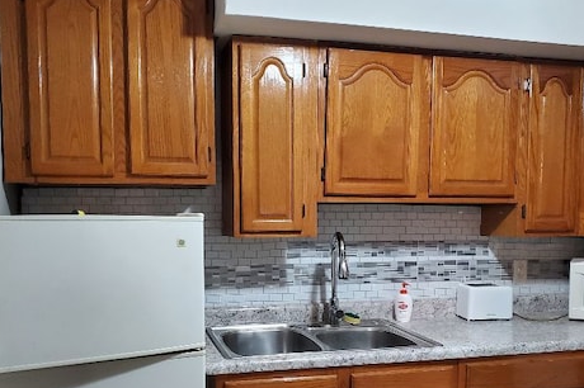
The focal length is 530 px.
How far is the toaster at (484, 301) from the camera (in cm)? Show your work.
Edges: (455, 301), (513, 301)
Physical size ≈ 27.4 cm
Size in pixels = 513 - 455 = 58 px
Distance from the camera = focal length × physical size / size in pixels = 530 × 27.4 / 58 = 250.4 cm
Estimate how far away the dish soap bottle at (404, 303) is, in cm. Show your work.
Edges: (405, 282), (401, 323)
Physical size ≈ 19.6 cm
Size in pixels = √((405 - 401)² + (323 - 282)²) = 41 px
Distance from the camera = focal length × physical size / size in pixels = 530 × 19.6 / 41 = 253.4 cm
